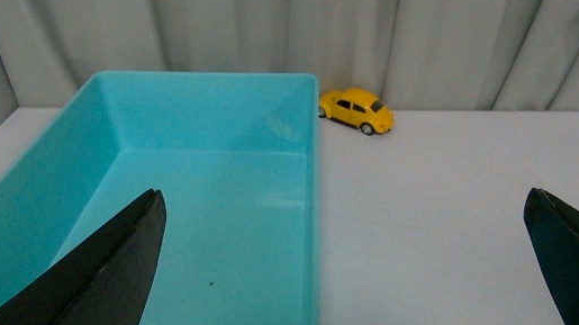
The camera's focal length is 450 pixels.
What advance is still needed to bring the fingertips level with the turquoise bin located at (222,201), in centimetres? 26.7 centimetres
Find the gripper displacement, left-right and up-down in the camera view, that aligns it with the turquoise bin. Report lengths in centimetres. left: 8.5 centimetres, down: 25.1 centimetres
